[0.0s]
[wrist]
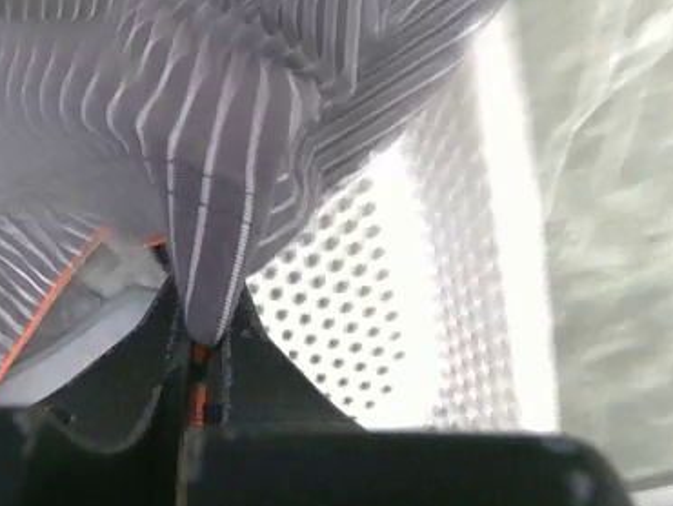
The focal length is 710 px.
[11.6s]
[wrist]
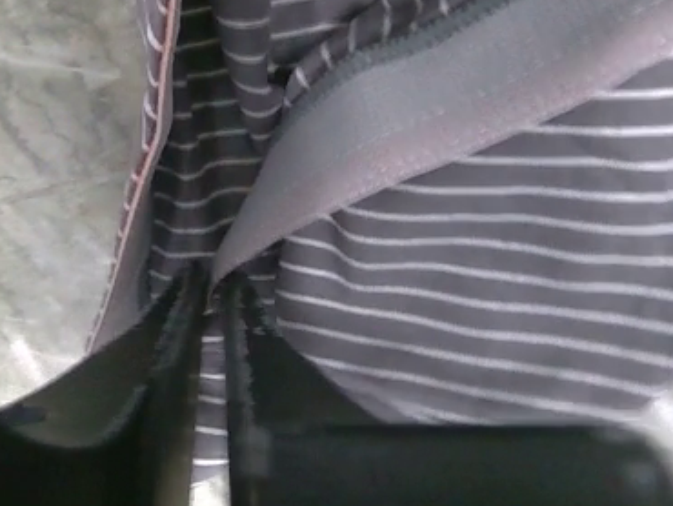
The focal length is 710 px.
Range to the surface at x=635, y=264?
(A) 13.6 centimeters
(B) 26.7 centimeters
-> (A)
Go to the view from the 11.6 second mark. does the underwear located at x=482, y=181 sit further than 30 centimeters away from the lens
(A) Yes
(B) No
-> (B)
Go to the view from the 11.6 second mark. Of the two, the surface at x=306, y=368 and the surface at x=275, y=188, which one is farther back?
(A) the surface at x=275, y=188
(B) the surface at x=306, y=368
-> (A)
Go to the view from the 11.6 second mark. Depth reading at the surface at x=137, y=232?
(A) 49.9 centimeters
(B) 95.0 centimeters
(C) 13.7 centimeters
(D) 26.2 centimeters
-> (C)
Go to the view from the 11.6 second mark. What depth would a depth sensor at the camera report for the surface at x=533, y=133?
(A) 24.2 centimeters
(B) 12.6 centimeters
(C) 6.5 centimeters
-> (B)
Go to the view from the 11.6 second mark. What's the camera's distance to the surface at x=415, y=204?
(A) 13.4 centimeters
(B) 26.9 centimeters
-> (A)
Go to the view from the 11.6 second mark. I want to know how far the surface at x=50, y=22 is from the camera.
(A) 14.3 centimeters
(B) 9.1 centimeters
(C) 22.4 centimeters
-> (A)
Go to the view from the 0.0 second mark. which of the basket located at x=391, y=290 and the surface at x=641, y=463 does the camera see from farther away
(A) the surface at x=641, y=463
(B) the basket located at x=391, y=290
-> (A)
